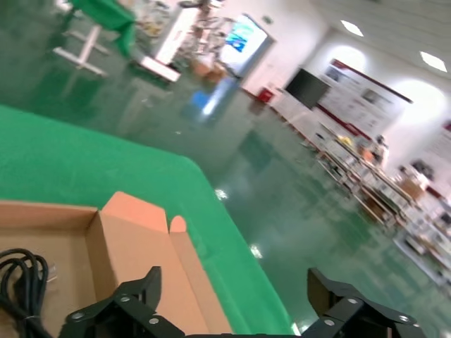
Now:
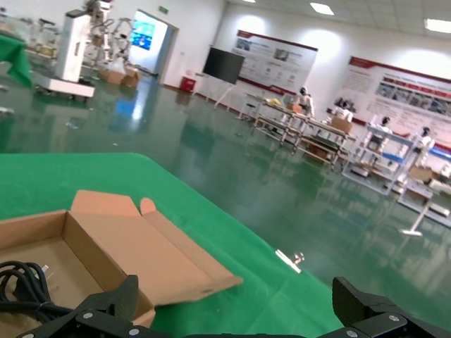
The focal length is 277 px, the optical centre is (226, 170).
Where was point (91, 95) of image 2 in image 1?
[174, 80]
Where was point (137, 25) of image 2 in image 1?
[237, 27]
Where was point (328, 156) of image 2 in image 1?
[384, 216]
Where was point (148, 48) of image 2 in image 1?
[240, 50]
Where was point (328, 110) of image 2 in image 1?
[401, 168]
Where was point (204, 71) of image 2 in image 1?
[286, 88]
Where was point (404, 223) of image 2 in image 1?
[450, 325]
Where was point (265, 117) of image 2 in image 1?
[330, 152]
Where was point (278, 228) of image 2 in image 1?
[304, 273]
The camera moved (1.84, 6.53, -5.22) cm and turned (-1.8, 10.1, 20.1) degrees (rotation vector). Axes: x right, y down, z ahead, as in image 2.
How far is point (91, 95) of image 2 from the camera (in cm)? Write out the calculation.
Match in image 1: (174, 80)
Lens distortion: small
Without the rotation = (174, 80) rotated by (1.8, -10.1, -20.1) degrees = (89, 99)
Parallax in y = 99 − 95 = 4 px, too small to triangulate
Depth ≈ 384.5 cm
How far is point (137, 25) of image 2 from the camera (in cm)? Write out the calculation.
Match in image 1: (237, 27)
Lens distortion: small
Without the rotation = (237, 27) rotated by (1.8, -10.1, -20.1) degrees = (135, 26)
Parallax in x = 135 − 137 = -2 px, too small to triangulate
Depth ≈ 568.7 cm
